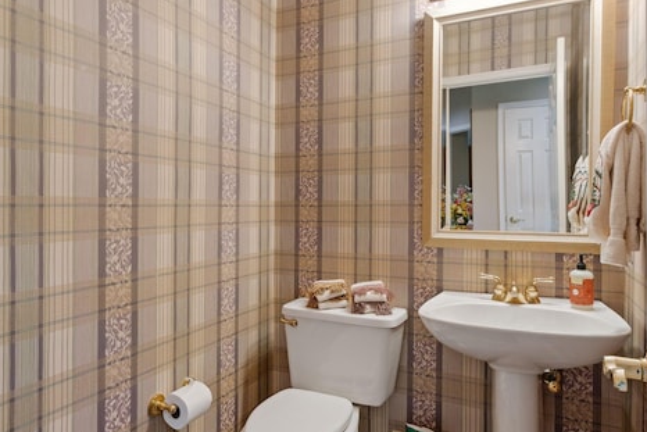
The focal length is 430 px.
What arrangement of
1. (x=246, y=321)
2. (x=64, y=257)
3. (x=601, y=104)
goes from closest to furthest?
(x=64, y=257) → (x=601, y=104) → (x=246, y=321)

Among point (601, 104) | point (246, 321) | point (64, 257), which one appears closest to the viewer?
point (64, 257)

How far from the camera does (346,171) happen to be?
6.27 feet

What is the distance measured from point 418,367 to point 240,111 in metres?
1.29

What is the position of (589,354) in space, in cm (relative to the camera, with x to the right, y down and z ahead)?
(76, 40, 125)

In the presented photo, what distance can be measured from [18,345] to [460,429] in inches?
60.9

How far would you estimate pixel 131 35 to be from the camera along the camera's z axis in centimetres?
130

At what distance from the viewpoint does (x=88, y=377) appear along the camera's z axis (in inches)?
46.8

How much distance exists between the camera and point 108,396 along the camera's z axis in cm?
125

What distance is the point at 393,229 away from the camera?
1.83 meters

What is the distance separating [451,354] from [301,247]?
784 millimetres

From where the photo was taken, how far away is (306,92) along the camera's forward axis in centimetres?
200

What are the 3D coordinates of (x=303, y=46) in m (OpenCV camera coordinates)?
(-0.09, -0.79, 2.00)

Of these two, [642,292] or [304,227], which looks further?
[304,227]

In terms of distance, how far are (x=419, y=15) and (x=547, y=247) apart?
1050 millimetres

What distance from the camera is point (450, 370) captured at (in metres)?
1.74

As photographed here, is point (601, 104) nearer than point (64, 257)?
No

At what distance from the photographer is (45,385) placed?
1080 millimetres

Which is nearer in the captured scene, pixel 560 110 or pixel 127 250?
pixel 127 250

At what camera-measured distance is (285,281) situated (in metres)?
2.06

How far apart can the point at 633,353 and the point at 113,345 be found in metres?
1.59

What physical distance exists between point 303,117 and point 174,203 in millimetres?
792

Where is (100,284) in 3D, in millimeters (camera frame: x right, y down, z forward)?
(-629, 191, 1222)
